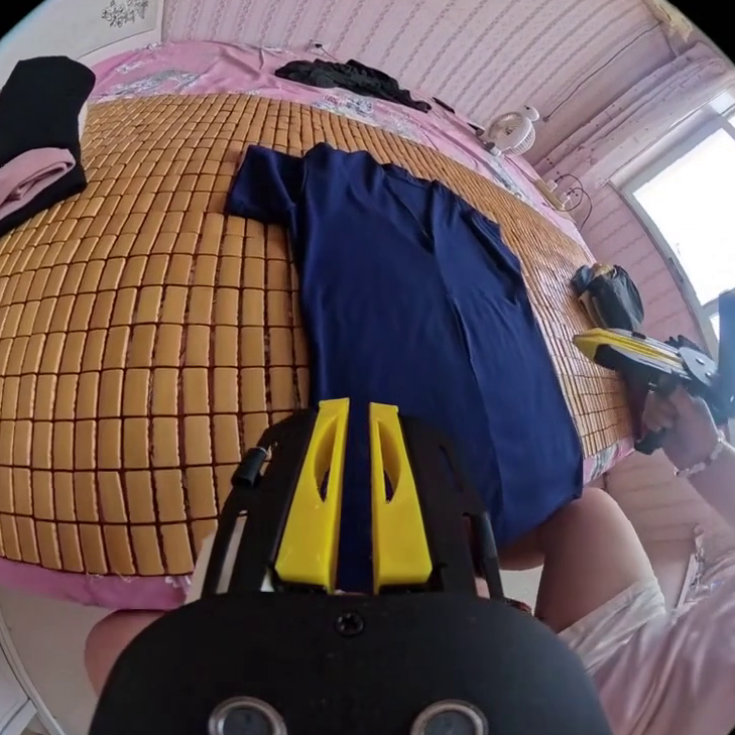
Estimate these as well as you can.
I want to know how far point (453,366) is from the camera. 380 mm
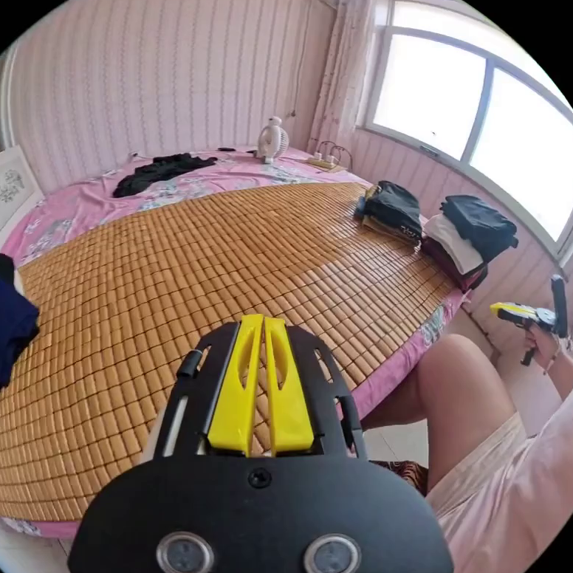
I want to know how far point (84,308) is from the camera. 382 mm
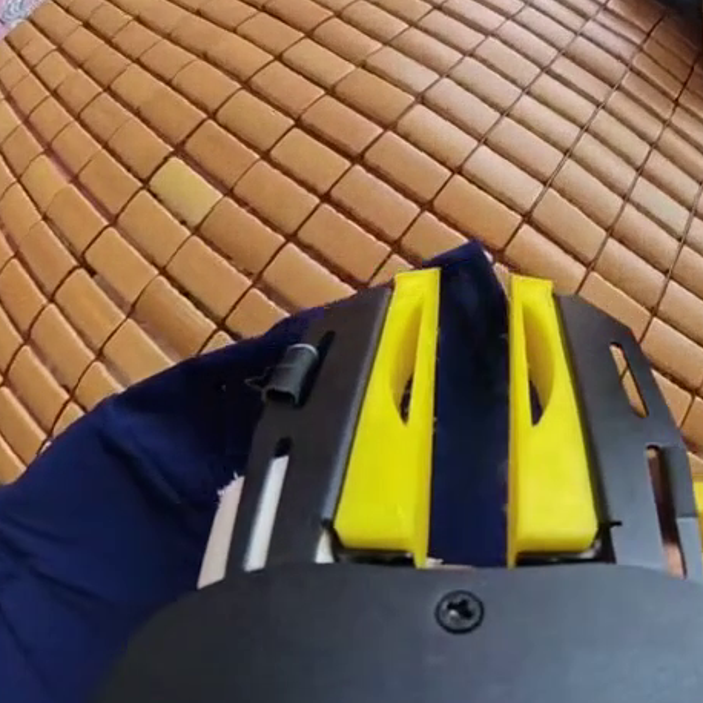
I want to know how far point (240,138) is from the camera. 233 mm
